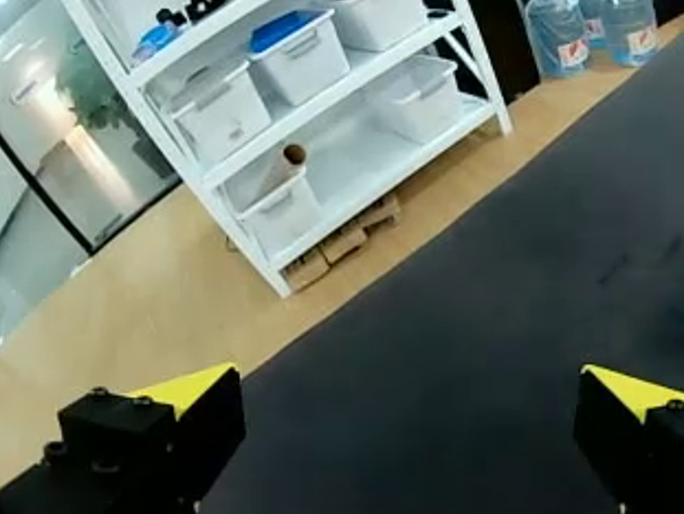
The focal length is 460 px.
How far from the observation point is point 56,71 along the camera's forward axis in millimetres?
2295

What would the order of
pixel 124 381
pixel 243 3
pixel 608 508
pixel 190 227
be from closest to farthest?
pixel 608 508 → pixel 243 3 → pixel 124 381 → pixel 190 227

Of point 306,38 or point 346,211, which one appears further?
point 346,211

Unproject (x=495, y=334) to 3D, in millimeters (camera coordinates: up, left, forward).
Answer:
(-69, -130, 380)

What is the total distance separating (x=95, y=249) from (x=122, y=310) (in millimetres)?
961

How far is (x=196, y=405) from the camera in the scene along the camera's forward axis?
0.304 feet

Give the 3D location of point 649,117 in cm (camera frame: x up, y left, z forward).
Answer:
(16.3, -37.0, 45.1)

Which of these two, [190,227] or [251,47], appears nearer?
[251,47]

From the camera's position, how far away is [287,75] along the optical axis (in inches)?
53.57

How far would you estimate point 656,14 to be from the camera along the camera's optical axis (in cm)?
160.6

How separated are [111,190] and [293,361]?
287.9 centimetres

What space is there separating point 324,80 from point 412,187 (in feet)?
1.98

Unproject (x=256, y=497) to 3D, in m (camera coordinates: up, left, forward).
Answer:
(-0.218, 0.083, 0.374)

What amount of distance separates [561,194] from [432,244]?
0.15 metres

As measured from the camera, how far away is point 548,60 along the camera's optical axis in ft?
5.95

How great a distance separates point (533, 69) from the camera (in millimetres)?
1823

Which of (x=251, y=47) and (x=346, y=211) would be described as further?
(x=346, y=211)

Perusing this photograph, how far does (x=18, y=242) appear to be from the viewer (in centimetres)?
274.9

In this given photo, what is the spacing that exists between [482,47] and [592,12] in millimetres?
637

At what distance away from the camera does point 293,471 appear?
14.92 inches

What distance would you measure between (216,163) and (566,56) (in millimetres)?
1543

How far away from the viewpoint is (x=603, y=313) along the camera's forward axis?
33.8cm

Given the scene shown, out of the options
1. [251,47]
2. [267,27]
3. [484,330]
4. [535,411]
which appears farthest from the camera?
[267,27]
